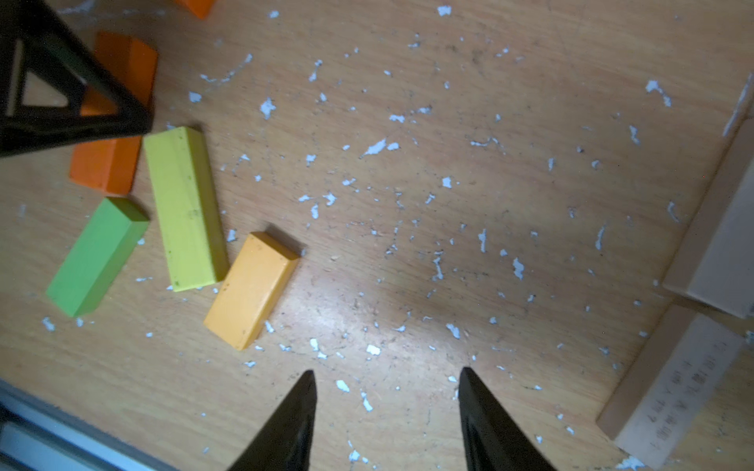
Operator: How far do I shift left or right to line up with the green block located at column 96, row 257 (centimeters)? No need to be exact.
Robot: left 18
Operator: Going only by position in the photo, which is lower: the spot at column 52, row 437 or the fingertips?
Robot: the spot at column 52, row 437
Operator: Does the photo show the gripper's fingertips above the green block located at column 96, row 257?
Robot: no
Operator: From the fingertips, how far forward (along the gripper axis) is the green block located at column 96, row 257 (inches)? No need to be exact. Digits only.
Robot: 3
